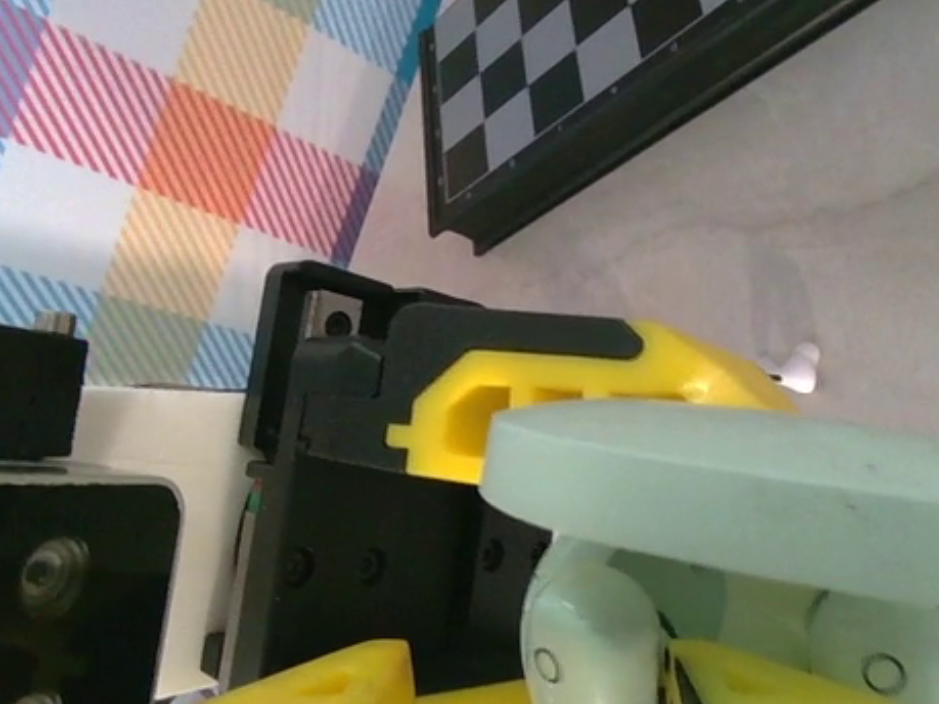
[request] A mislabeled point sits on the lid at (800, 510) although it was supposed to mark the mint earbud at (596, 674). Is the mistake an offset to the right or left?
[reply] right
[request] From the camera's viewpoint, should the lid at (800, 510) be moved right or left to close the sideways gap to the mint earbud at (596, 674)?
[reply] left
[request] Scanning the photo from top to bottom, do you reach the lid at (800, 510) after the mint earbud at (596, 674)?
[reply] no
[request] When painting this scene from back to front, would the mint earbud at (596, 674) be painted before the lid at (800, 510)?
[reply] yes
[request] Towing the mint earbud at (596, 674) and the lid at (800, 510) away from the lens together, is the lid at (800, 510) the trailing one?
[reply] yes
